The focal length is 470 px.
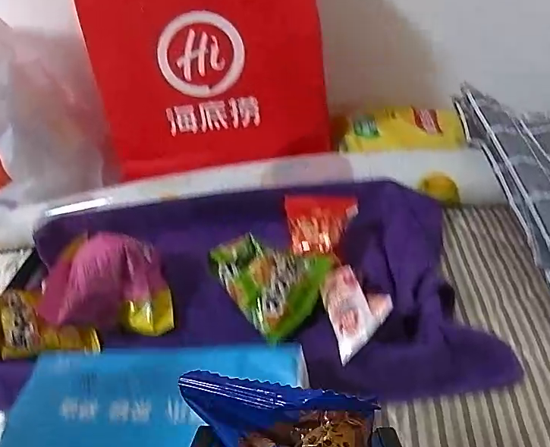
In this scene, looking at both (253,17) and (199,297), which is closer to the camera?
(199,297)

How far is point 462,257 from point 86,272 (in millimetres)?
283

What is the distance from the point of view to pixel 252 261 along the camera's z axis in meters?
0.303

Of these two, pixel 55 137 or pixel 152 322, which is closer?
pixel 152 322

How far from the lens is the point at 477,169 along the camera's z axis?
406 mm

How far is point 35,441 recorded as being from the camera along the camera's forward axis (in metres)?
0.182

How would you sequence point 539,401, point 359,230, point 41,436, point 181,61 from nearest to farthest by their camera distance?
1. point 41,436
2. point 539,401
3. point 359,230
4. point 181,61

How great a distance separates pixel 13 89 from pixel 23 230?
0.152 meters

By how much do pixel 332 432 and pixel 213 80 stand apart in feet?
1.275

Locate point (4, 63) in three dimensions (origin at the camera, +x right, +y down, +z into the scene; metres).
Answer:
(-0.278, -0.181, 0.411)

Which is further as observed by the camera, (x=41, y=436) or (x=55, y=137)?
(x=55, y=137)

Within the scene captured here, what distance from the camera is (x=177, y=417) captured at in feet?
0.607

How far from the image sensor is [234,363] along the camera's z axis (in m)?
0.210

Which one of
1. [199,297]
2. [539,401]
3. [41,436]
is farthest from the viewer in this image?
[199,297]

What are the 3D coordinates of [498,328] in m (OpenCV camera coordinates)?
(0.149, 0.065, 0.282)

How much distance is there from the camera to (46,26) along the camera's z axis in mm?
499

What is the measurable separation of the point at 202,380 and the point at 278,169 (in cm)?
32.6

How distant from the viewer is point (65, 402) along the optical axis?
7.84 inches

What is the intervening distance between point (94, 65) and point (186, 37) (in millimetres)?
100

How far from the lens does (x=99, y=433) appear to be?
182mm

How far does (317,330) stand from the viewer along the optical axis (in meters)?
0.294

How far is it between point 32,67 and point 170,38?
0.165 meters

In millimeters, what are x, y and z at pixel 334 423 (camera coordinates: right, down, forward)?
(14, 48, 105)
